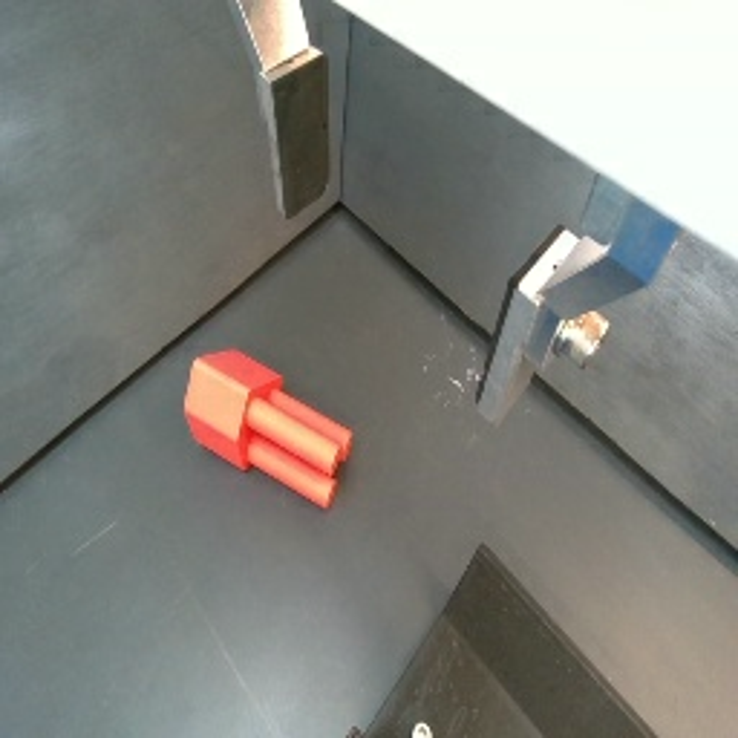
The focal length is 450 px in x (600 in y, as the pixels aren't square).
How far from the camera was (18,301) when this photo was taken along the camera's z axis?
0.302 metres

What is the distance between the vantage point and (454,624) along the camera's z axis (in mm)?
259

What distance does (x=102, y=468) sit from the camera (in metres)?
0.314

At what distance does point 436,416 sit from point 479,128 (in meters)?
0.175

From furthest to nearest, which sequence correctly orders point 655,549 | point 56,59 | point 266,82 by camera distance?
point 56,59
point 655,549
point 266,82

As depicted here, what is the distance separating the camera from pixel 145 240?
34.0 cm

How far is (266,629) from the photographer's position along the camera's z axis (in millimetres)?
266

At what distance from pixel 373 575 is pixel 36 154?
12.11 inches

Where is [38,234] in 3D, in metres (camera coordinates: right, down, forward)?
(-0.220, -0.070, 0.306)

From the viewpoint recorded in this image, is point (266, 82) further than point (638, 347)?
No

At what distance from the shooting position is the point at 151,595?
0.276 meters

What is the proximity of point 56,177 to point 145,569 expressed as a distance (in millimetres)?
210

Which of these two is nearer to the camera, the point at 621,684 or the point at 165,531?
the point at 621,684

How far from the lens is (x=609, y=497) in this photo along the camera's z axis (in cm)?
30.1

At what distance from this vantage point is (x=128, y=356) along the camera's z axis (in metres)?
0.339

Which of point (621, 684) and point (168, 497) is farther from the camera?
point (168, 497)

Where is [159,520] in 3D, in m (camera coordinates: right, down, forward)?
(-0.133, 0.074, 0.297)

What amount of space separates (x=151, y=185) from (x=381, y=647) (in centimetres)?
29.4

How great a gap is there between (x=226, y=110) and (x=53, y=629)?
301mm

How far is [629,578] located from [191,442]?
0.297 m

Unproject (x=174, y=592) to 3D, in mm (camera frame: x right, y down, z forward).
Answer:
(-115, 102, 276)

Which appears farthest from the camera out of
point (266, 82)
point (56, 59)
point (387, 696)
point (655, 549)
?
point (56, 59)

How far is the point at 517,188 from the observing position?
0.341 meters
